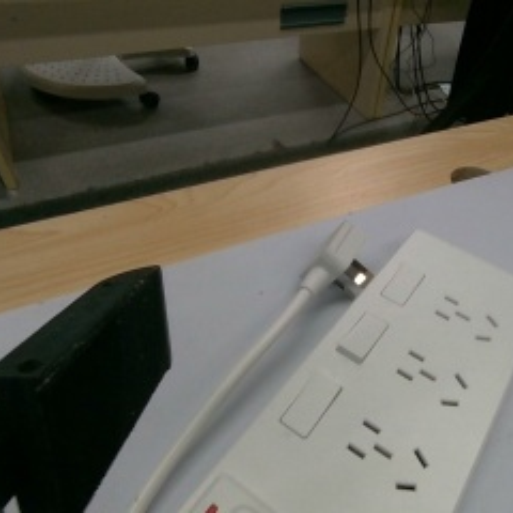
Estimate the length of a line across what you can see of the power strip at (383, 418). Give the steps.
Real span ≈ 8.3 cm
Edges: (310, 357), (464, 486)
Span in pixels = sqrt((464 - 310)^2 + (486 - 357)^2) = 201 px
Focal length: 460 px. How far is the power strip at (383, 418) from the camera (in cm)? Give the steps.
Depth = focal length * real span / span in pixels = 460 * 8.3 / 201 = 19.0 cm
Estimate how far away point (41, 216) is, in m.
1.22
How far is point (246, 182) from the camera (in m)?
0.38
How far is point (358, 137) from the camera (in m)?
1.65
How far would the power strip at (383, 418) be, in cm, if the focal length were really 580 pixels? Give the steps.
Depth = focal length * real span / span in pixels = 580 * 8.3 / 201 = 24.0 cm
